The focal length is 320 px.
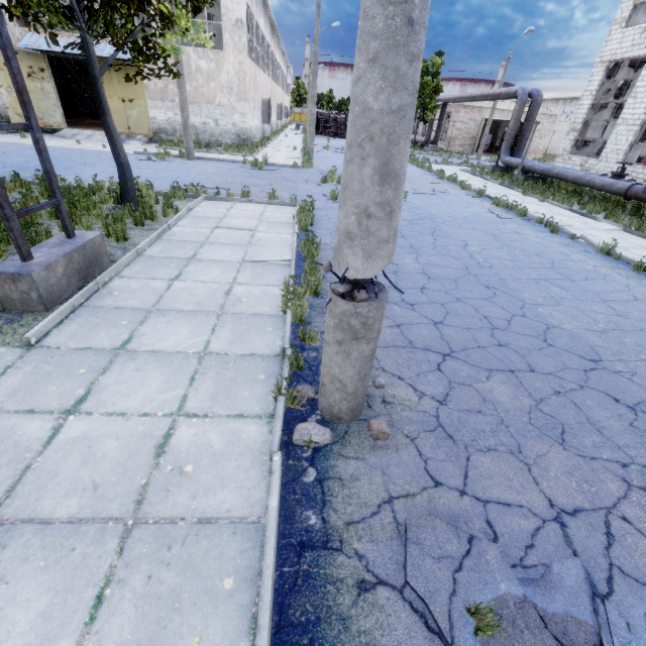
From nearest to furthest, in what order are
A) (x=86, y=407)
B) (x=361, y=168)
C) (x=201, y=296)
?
(x=361, y=168) → (x=86, y=407) → (x=201, y=296)

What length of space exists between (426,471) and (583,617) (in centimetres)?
127

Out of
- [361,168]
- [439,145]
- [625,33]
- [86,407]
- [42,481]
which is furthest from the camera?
[439,145]

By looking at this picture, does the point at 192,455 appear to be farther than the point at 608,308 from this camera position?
No

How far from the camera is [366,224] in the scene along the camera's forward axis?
239 cm

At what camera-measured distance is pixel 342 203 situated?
244cm

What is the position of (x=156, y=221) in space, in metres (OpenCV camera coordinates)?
(-4.25, -2.59, 8.26)

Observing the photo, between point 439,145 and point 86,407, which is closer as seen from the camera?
point 86,407

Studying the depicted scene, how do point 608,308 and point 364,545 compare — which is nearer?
point 364,545

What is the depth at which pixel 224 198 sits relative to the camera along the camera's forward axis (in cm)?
1050

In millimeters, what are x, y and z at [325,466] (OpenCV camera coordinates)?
(23, 1295, 2908)

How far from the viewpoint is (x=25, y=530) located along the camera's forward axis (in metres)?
2.29

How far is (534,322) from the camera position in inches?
216

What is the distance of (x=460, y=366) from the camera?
14.1ft

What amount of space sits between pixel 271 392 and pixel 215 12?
31581 mm

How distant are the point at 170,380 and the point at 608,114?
31991 mm

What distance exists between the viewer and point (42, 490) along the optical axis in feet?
8.31

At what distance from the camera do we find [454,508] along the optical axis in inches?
106

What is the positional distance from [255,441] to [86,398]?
1.85 meters

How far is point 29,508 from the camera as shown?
2416 mm

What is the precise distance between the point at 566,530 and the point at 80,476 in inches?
157

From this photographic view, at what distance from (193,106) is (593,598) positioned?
2707 centimetres

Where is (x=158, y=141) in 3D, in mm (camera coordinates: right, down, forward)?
(-10315, -11394, 20312)
